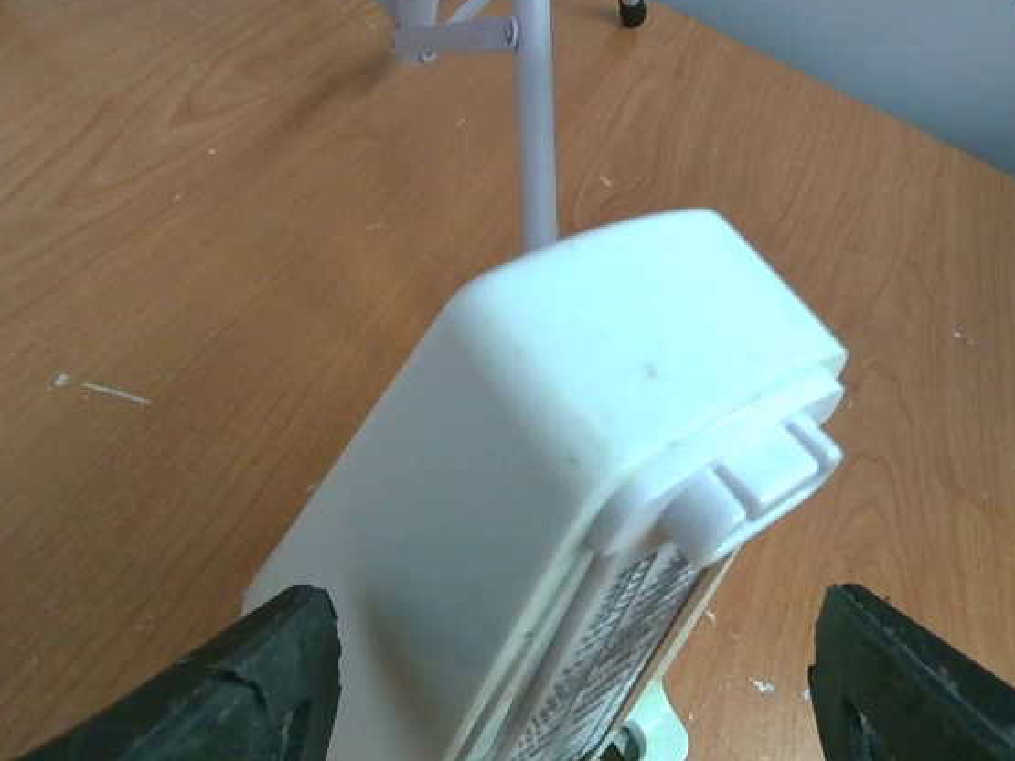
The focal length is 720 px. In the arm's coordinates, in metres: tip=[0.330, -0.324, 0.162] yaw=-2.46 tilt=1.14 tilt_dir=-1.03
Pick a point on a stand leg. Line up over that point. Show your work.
Stand leg: pixel (531, 55)
Going straight down, the gripper lands at: (574, 631)
Error right in the picture ≈ -0.006 m
Error up in the picture ≈ 0.198 m
Picture right, in the arm's axes = (cos(yaw), sin(yaw)) = (cos(-2.46), sin(-2.46)) = (-0.777, -0.630)
Picture up, in the arm's axes = (-sin(yaw), cos(yaw)) = (0.630, -0.777)
Move = error right × picture right + error up × picture up = -0.006 × (-0.777, -0.630) + 0.198 × (0.630, -0.777) = (0.129, -0.150) m
New position = tip + move = (0.330, -0.324) + (0.129, -0.150) = (0.459, -0.474) m
Length of the move = √(0.129² + (-0.150)²) = 0.198 m
Lined up already (within 0.02 m)? 0.198 ≥ 0.02, so no
